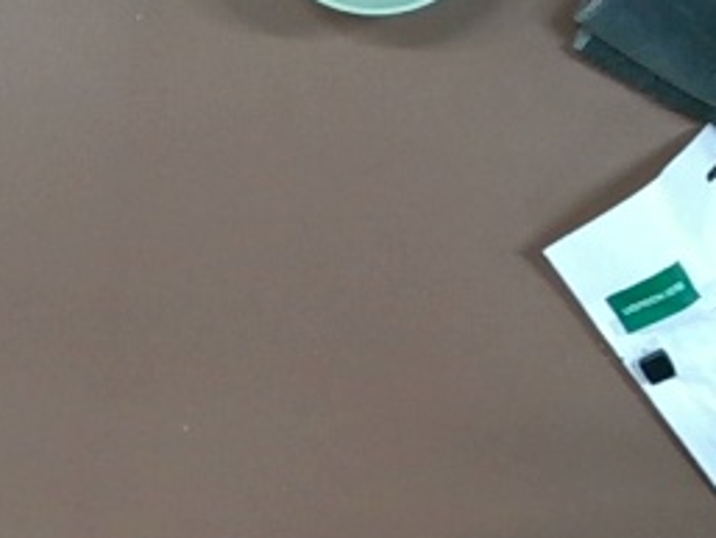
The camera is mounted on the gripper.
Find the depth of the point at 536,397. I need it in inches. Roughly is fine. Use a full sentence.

By my estimate, the point at 536,397 is 23 in from the camera.

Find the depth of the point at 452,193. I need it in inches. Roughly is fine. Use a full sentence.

By my estimate, the point at 452,193 is 22 in from the camera.

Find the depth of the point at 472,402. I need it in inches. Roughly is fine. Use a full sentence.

By my estimate, the point at 472,402 is 23 in from the camera.

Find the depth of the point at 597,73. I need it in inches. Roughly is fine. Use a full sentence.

By my estimate, the point at 597,73 is 22 in from the camera.

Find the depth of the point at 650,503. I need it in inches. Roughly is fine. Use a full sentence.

By my estimate, the point at 650,503 is 24 in from the camera.

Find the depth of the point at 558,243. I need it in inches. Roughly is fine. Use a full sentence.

By my estimate, the point at 558,243 is 22 in from the camera.

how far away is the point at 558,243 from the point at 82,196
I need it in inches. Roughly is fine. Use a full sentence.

The distance of the point at 82,196 from the point at 558,243 is about 10 in.

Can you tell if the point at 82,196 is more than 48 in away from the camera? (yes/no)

No.

